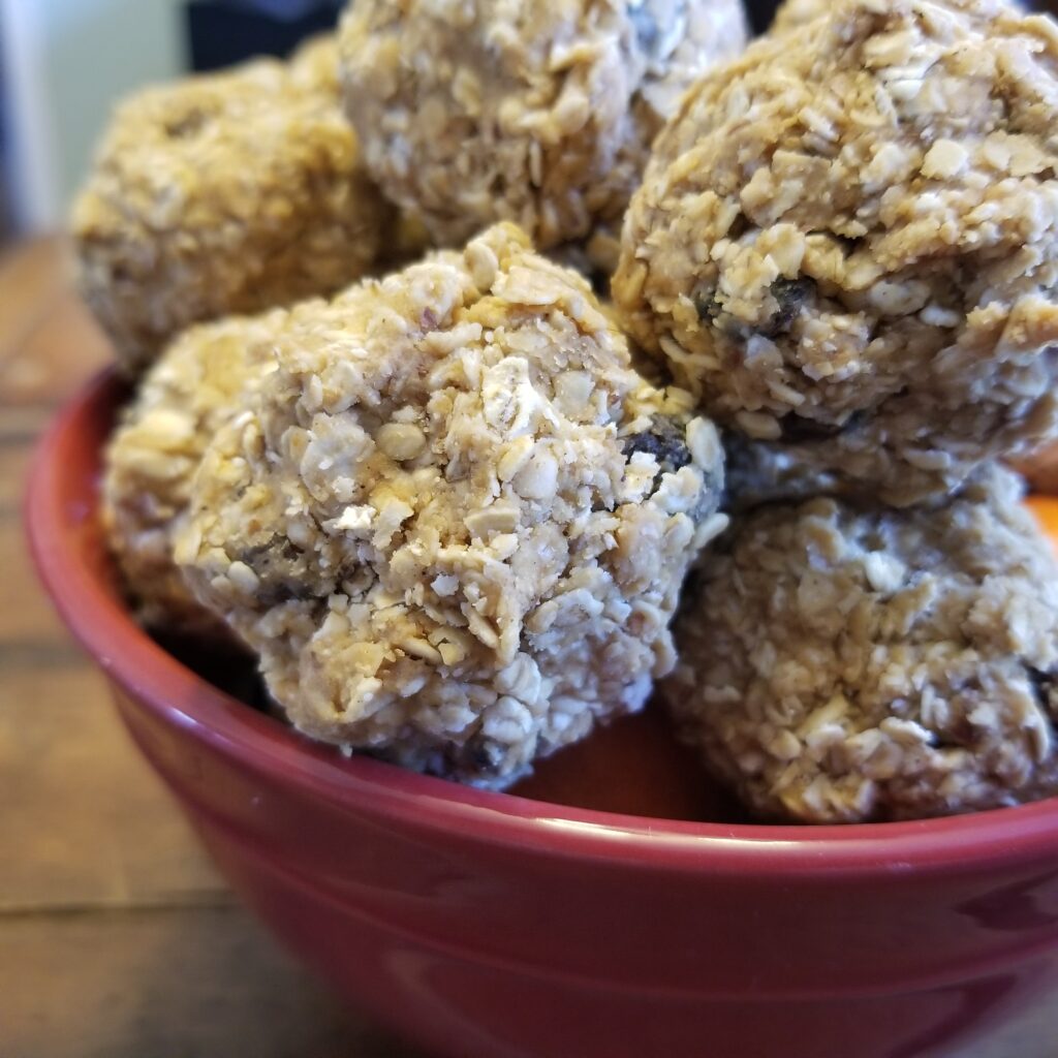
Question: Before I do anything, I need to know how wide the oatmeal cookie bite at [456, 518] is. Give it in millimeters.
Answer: It's about 45 mm across.

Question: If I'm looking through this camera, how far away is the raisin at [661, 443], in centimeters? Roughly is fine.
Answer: Estimated at 15 cm.

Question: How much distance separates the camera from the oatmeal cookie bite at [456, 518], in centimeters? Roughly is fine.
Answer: About 14 cm.

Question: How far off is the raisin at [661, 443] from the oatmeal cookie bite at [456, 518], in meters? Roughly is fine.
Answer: Around 0.02 m.

